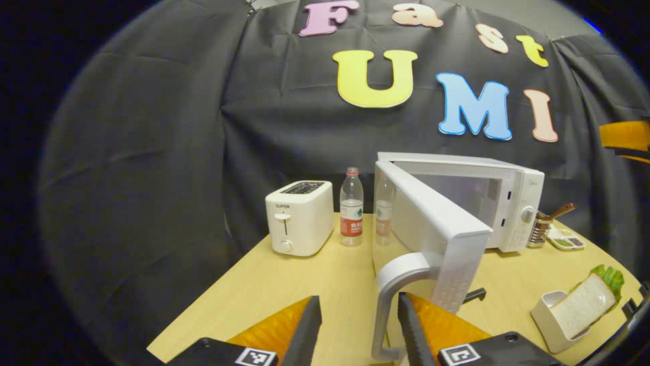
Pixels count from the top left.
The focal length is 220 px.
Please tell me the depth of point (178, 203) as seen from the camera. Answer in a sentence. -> I'd say 66.8 cm.
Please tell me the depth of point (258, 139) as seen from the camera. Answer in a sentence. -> I'd say 88.9 cm.
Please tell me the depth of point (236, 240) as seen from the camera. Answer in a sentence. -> I'd say 104.1 cm.
